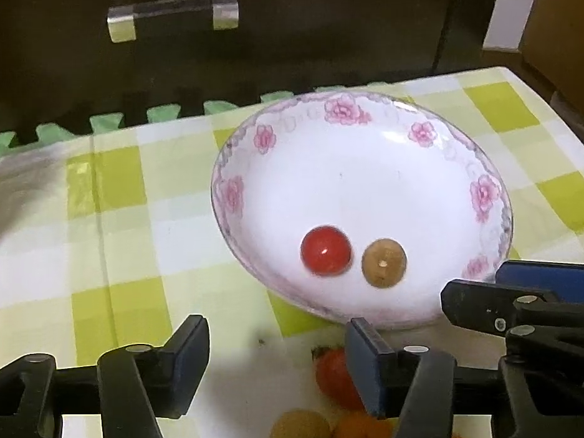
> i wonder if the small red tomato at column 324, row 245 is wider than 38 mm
No.
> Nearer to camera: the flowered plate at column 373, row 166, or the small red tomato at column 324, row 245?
The small red tomato.
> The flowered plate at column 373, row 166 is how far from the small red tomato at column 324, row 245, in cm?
About 9.4 cm.
